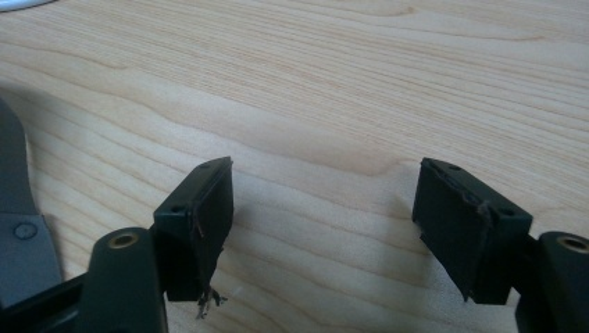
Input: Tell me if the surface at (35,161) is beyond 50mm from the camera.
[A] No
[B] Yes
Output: B
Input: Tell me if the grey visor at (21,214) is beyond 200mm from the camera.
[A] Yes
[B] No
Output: B
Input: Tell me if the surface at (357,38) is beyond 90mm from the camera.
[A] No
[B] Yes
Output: B
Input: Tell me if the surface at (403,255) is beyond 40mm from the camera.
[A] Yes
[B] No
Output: A
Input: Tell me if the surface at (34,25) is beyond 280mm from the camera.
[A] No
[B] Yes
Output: A
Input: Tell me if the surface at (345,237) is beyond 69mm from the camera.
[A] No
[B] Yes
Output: B
